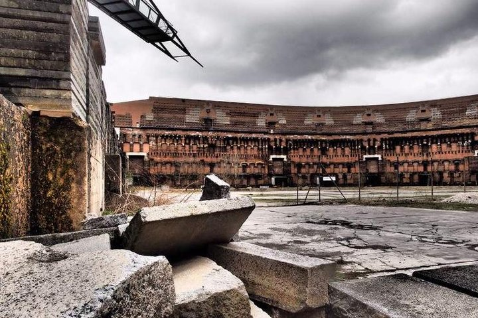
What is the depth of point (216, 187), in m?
3.38
